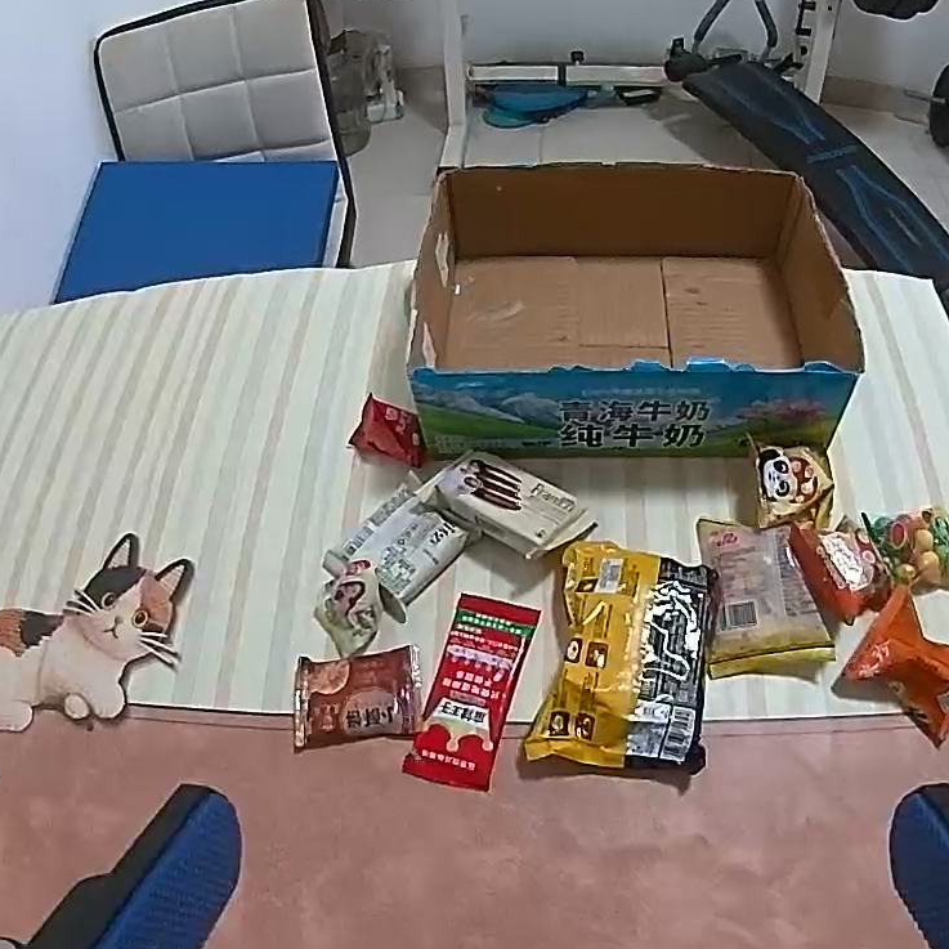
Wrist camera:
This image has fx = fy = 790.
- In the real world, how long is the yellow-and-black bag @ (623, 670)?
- 13.6 cm
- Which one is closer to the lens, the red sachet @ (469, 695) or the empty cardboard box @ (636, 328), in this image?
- the red sachet
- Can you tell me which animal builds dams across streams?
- The beaver
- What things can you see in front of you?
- I can see a cardboard box, assorted packaged snacks, a striped cloth with a cat picture, a chair and some exercise equipment.
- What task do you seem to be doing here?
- Probably packing snacks into a box
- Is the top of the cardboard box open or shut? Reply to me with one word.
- Open
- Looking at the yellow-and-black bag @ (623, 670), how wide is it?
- 8.8 cm
